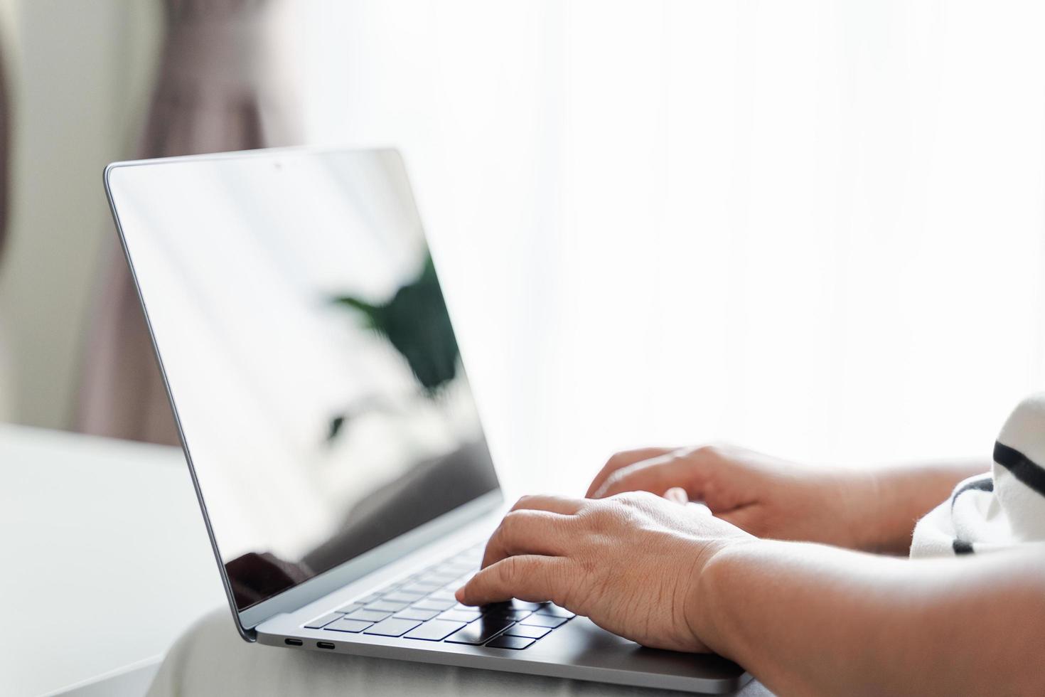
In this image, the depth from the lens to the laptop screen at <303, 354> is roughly 70.0 centimeters.
